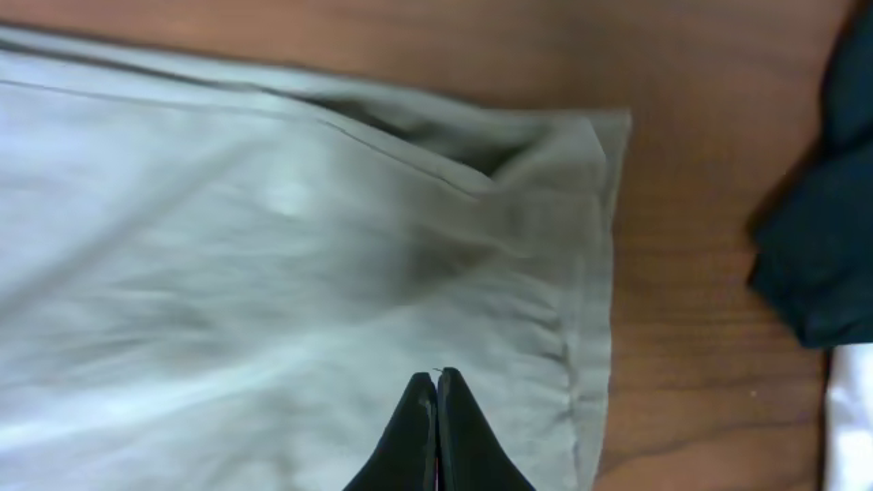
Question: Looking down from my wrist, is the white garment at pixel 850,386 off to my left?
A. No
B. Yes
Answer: A. No

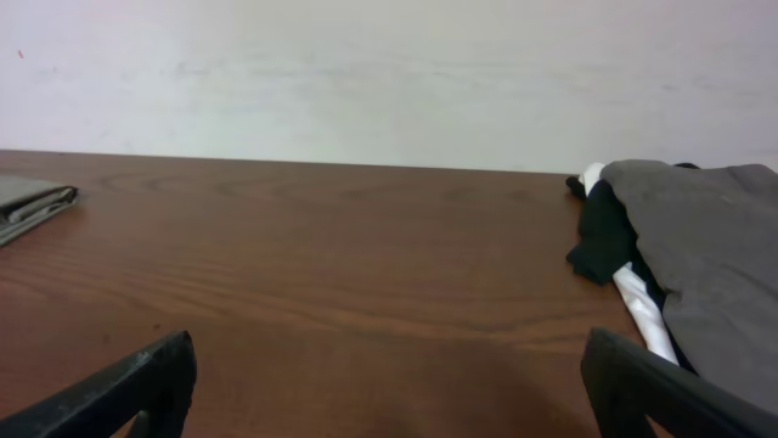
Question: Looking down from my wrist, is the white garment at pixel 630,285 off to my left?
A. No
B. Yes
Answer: A. No

